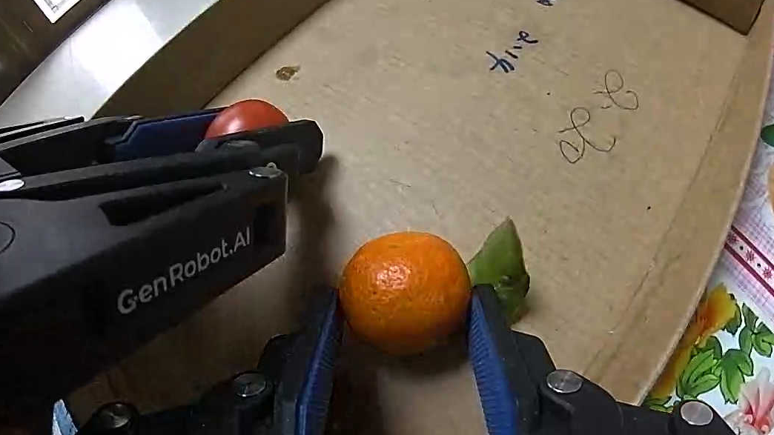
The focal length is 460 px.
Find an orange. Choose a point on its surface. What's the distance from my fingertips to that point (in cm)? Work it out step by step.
Where the fingertips would meet: at (404, 306), depth: about 12.9 cm
Orange: at (407, 284), depth: about 10.9 cm
Forward = object depth - fingertip depth = 10.9 - 12.9 = -2.0 cm
Right of the fingertips: about 0.0 cm
Down from the fingertips: about -1.1 cm
Distance = sqrt(forward^2 + right^2 + down^2) = sqrt((-2.0)^2 + 0.0^2 + (-1.1)^2) = 2.3 cm
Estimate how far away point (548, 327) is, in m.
0.125
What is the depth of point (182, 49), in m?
0.183
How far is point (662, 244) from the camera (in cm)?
12.9
